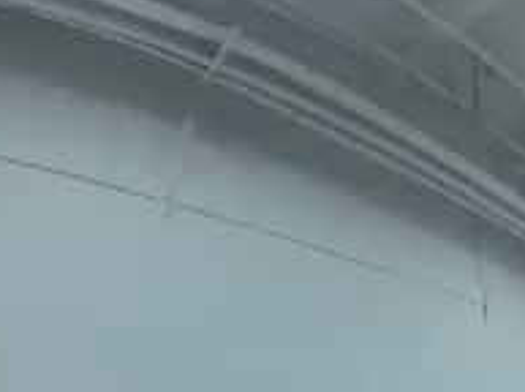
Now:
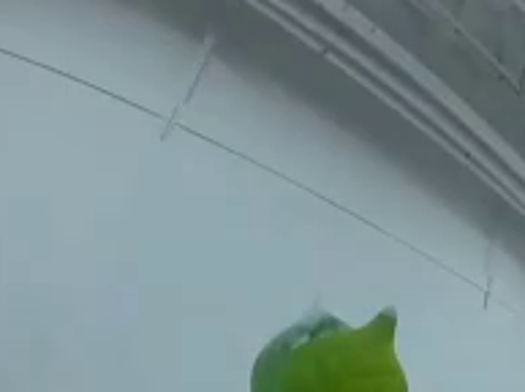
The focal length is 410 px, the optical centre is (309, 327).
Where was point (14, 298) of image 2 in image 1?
[53, 388]
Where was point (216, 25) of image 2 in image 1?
[192, 107]
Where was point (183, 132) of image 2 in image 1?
[182, 210]
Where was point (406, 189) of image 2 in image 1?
[391, 225]
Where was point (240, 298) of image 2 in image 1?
[262, 354]
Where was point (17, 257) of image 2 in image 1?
[49, 349]
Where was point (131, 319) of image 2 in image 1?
[166, 391]
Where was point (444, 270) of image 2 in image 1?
[440, 293]
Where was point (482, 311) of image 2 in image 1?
[483, 324]
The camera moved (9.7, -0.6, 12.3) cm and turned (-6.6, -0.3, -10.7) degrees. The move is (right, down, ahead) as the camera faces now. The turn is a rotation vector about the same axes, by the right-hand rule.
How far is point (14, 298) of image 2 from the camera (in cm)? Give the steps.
In image 1: (53, 388)
Lens distortion: too large to triangulate
Estimated depth ≈ 140.3 cm
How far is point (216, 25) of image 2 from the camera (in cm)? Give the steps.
In image 1: (192, 107)
Lens distortion: too large to triangulate
Estimated depth ≈ 181.0 cm
